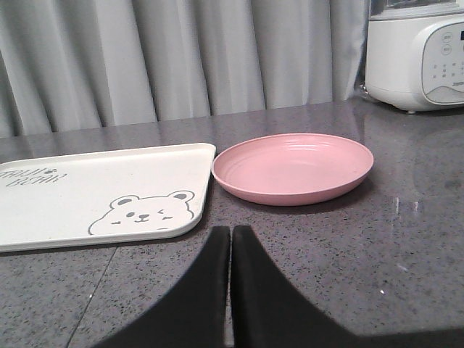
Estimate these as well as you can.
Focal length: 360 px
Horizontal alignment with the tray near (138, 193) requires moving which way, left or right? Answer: Left
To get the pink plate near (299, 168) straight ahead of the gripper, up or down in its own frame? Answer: Down
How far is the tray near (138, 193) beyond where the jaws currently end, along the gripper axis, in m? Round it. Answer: 0.32 m
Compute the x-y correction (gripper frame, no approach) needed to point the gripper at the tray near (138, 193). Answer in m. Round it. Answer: 0.12 m left / 0.13 m down
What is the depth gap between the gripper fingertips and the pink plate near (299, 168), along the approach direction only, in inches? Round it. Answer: 13 in
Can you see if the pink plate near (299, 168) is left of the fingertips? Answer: No
